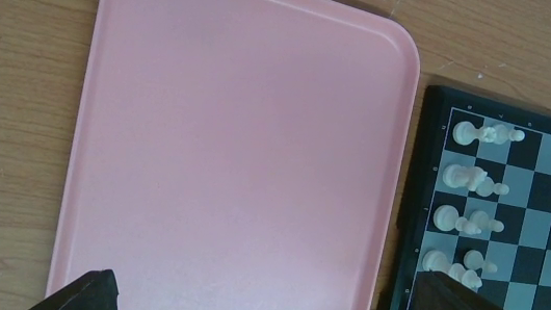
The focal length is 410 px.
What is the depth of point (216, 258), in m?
0.276
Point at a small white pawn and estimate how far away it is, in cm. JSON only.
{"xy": [473, 261], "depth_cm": 32.0}
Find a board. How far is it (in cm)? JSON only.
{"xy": [545, 251], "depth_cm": 34.6}
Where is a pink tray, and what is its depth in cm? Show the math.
Position in the image: (247, 103)
Edge pixels: (70, 159), (386, 222)
Apparent size = √((386 − 70)² + (222 − 159)²) = 322 px
Real size ≈ 22.4 cm
Depth = focal length × real size / apparent size = 410 × 22.4 / 322 = 28.5 cm
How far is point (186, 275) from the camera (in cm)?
27.1
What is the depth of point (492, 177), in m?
0.322
